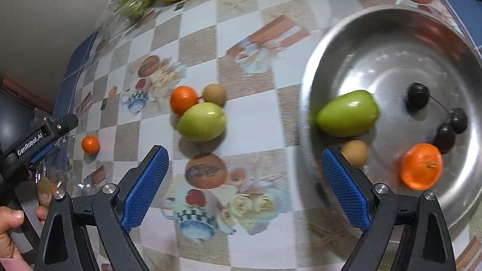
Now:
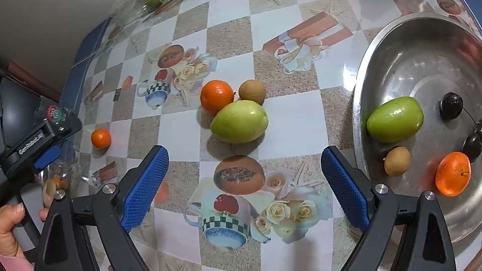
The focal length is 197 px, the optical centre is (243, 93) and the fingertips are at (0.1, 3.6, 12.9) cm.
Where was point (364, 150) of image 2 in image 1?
[313, 144]
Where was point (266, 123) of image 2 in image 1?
[224, 122]
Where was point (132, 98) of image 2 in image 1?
[117, 106]
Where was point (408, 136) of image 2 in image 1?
[366, 129]
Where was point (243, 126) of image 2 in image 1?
[202, 125]
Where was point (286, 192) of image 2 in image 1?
[247, 185]
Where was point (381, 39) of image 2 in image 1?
[334, 36]
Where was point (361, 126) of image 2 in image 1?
[309, 121]
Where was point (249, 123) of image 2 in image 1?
[207, 122]
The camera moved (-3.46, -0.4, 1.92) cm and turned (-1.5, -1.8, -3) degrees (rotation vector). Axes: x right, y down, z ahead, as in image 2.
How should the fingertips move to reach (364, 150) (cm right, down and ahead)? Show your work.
Same point in image 1: (313, 144)
Lens distortion: too large to triangulate
Depth by eye ~ 12.2 cm
Right of the camera ~ 9.0 cm
Down from the camera ~ 4.3 cm
From the fingertips = (right, down, depth) - fingertips = (9.0, 4.3, 12.2) - (0.1, 3.6, 12.9) = (8.9, 0.7, -0.7) cm
Between the fingers? no
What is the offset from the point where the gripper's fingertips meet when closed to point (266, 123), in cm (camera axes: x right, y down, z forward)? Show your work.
Same point in image 1: (224, 122)
Lens distortion: small
Corrected for the turn = (224, 122) rotated by (1.5, 1.8, 3) degrees = (229, 116)
Disparity in x = 229 - 266 = -37 px
Pixels from centre = 229 - 243 = -14 px
Depth = (focal length * move right - pixels from centre * move ahead) / disparity = (197 * (-3.46) - (-14) * 1.92) / (-37) = (-681.62 - (-26.88)) / (-37) = -654.74 / (-37) = 17.7 cm
Right of the camera = (x - centre x) * depth / focal length = (266 - 243) * 17.7 / 197 = 2.1 cm
Down from the camera = (y - centre y) * depth / focal length = (123 - 93) * 17.7 / 197 = 2.7 cm
From the fingertips = (right, down, depth) - fingertips = (2.1, 2.7, 17.7) - (0.1, 3.6, 12.9) = (2.0, -0.9, 4.8) cm
Between the fingers? no
